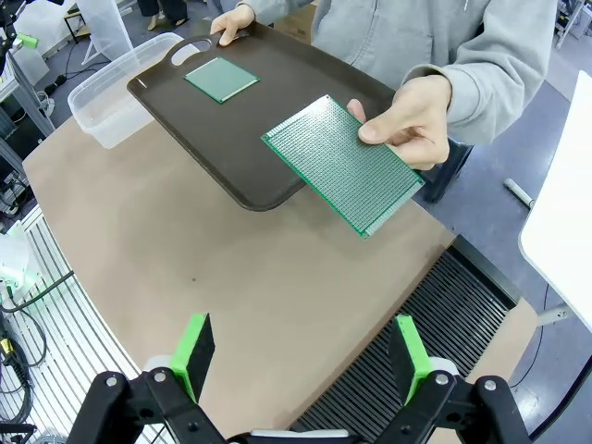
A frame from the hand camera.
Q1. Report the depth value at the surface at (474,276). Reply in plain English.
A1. The depth of the surface at (474,276) is 55.9 cm.

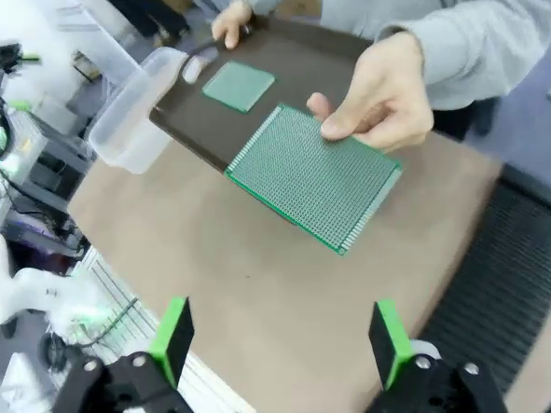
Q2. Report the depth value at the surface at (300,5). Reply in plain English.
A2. The depth of the surface at (300,5) is 195.5 cm.

